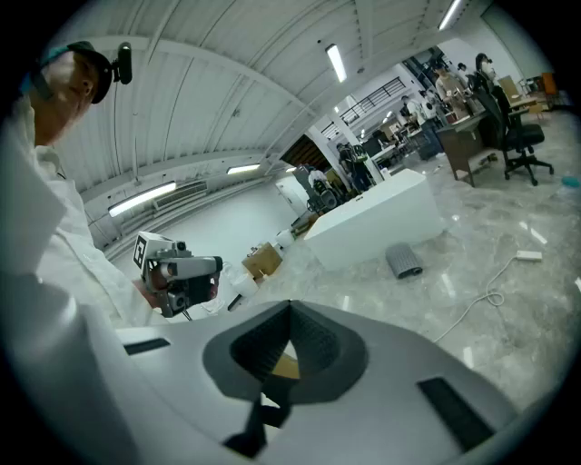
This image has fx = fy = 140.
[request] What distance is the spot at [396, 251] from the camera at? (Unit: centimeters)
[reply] 112.4 centimeters
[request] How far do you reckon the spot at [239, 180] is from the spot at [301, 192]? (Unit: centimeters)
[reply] 300.5 centimeters
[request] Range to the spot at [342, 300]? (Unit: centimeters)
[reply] 119.8 centimeters
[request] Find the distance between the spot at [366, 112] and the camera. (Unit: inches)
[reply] 225.5 inches
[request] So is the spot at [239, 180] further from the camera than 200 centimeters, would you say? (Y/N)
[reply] Y
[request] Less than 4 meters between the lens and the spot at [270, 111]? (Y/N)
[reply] Y
